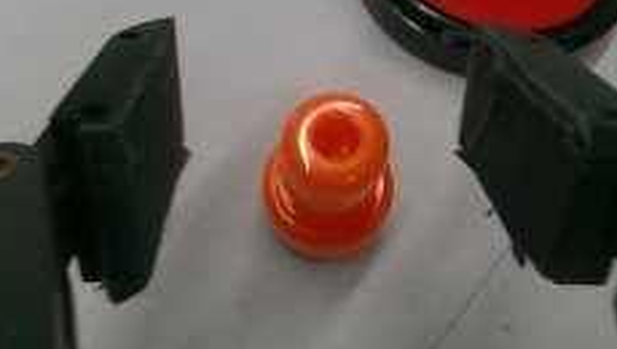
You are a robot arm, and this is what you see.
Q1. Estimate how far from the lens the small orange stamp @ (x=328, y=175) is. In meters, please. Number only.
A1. 0.093

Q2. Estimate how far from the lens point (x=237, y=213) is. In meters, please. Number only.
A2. 0.125

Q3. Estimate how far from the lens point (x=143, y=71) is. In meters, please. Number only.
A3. 0.077

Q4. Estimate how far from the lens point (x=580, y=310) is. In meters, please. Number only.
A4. 0.122

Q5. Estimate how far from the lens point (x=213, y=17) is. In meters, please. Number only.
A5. 0.143

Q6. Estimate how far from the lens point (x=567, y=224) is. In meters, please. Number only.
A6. 0.073

